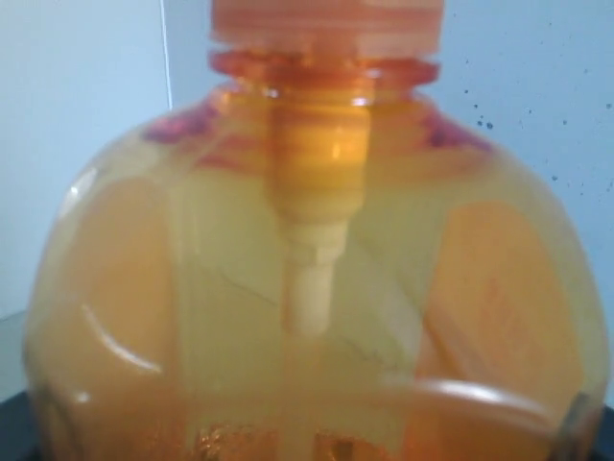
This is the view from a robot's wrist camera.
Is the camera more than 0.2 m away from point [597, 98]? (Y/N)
Y
